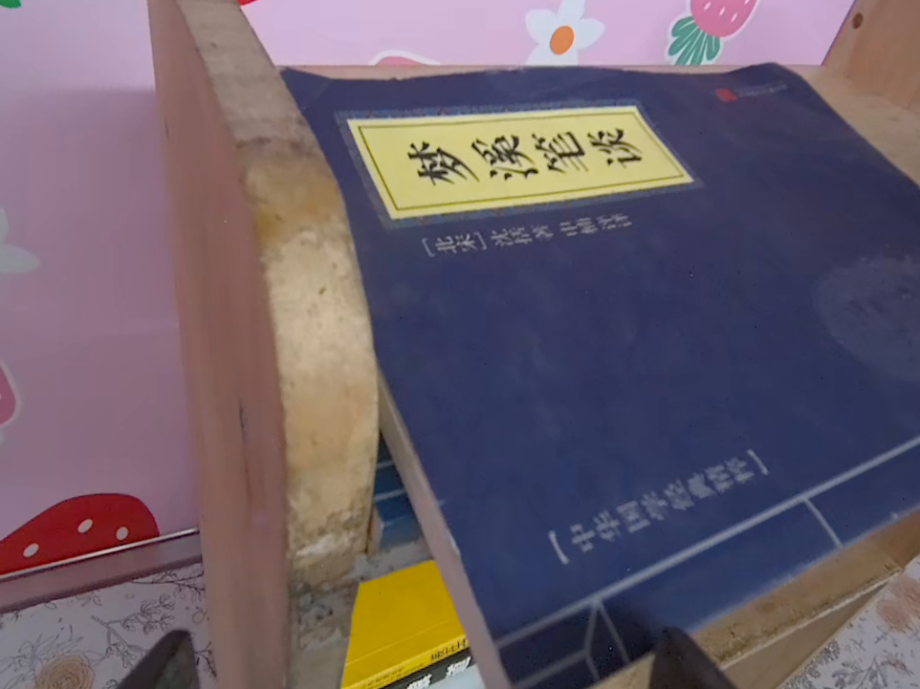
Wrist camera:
Relative to the end effector, the navy book located at [681, 330] falls on the right.
Along the gripper's pointing direction, the navy book located at [681, 330] lies ahead of the fingertips by 6.2 cm.
